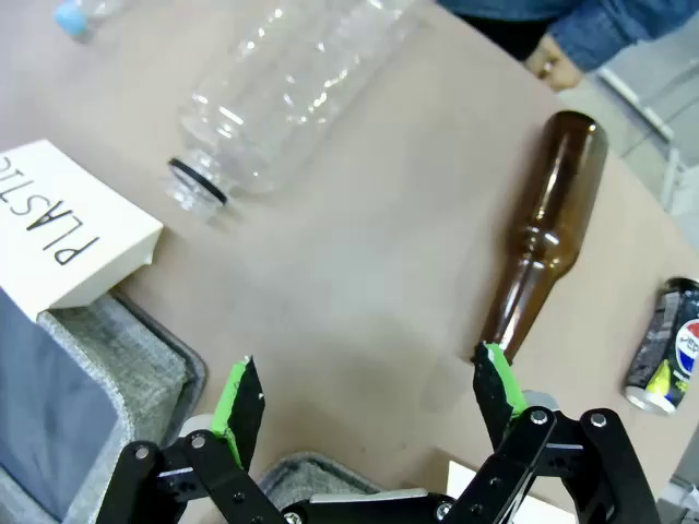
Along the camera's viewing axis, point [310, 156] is 10.2 inches out.
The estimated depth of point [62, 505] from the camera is 7.9 inches.
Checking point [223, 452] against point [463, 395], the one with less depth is point [223, 452].
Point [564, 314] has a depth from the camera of 10.6 inches.
